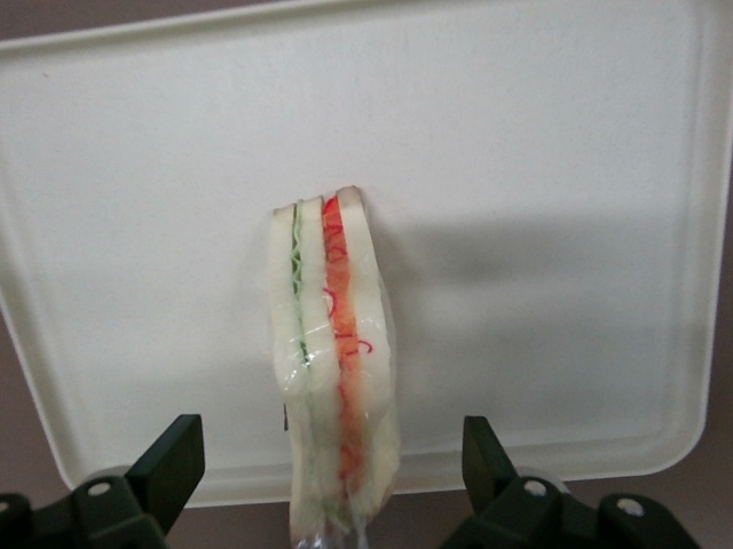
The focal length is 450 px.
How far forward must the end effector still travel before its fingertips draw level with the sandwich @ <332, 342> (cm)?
1.9cm ahead.
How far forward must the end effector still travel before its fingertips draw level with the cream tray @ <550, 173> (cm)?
7.6cm ahead.
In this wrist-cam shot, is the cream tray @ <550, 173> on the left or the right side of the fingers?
Pretty sure it's right.
